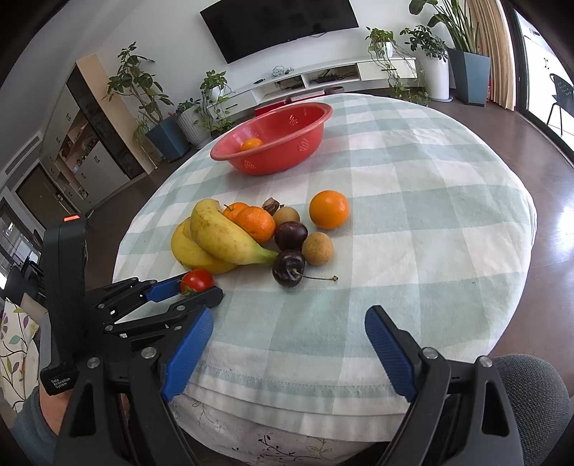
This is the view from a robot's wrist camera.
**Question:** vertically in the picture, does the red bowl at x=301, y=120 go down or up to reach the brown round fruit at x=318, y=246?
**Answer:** down

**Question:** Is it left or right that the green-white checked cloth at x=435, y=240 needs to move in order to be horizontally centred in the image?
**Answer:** left

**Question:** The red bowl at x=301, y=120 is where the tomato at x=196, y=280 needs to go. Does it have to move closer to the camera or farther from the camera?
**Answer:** farther

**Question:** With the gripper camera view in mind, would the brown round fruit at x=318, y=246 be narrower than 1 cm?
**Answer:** No

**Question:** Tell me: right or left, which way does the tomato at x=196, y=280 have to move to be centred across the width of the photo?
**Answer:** right

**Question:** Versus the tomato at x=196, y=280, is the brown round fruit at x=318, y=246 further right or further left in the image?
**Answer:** right

